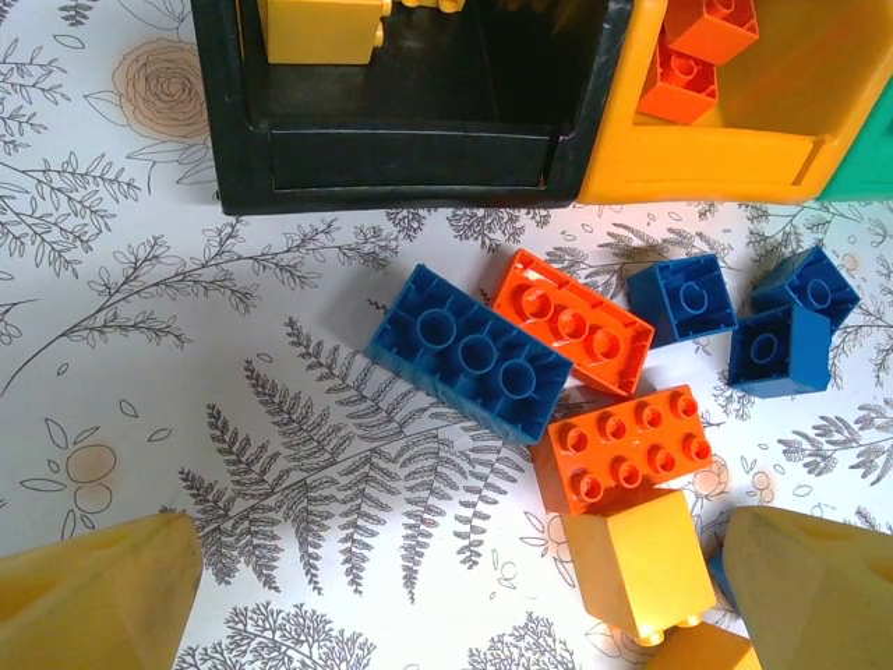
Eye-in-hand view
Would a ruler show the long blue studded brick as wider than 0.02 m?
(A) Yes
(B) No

(A) Yes

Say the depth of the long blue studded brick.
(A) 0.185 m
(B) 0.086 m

(A) 0.185 m

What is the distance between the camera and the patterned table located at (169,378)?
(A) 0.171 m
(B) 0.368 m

(A) 0.171 m

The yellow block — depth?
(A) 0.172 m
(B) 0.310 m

(A) 0.172 m

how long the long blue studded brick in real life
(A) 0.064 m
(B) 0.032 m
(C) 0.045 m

(A) 0.064 m

